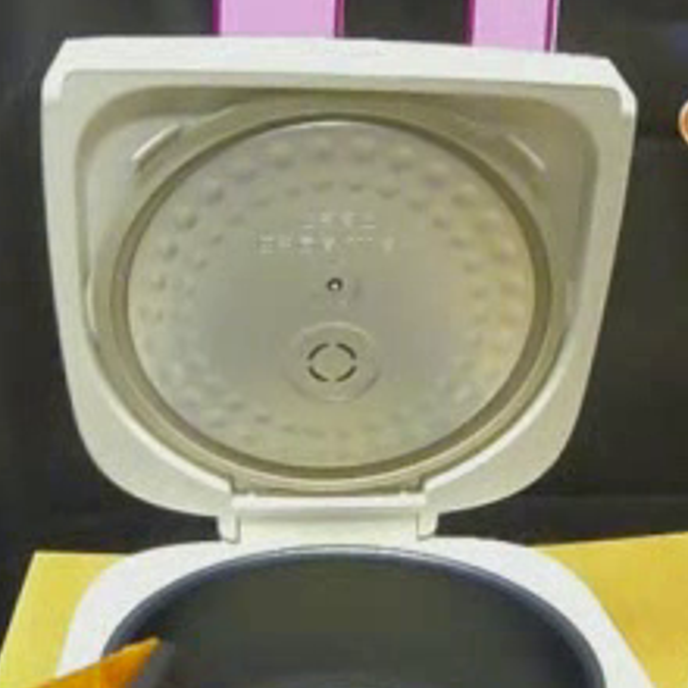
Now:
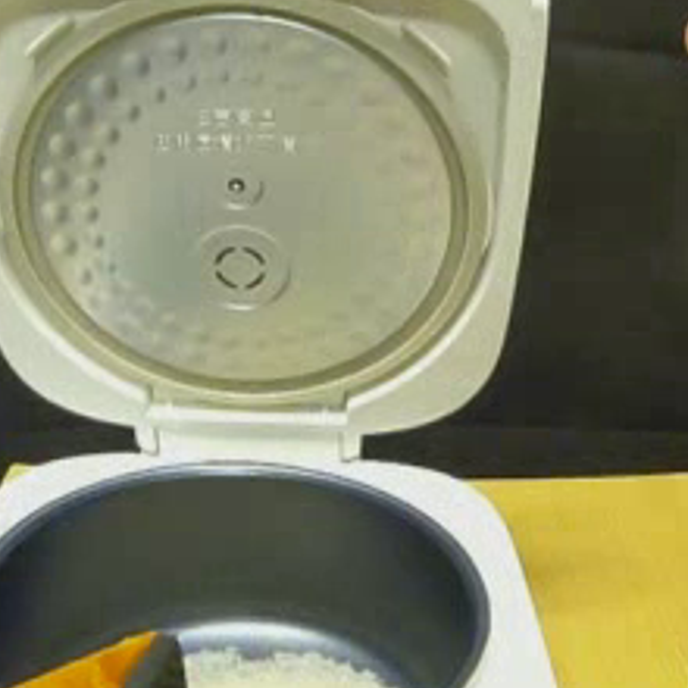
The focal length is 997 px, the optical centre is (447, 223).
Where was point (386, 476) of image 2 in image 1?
[482, 554]
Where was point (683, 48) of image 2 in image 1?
[677, 132]
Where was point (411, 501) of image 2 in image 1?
[513, 579]
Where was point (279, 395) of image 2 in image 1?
[359, 480]
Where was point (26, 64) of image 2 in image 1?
[130, 169]
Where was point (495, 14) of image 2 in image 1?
[586, 121]
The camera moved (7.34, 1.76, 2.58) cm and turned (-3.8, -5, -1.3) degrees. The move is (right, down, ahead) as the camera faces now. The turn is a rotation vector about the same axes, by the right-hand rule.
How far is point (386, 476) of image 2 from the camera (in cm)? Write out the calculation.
In image 1: (482, 554)
Lens distortion: too large to triangulate
Depth by eye ≈ 45.0 cm
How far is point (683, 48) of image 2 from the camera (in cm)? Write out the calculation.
In image 1: (677, 132)
Lens distortion: too large to triangulate
Depth by eye ≈ 72.8 cm
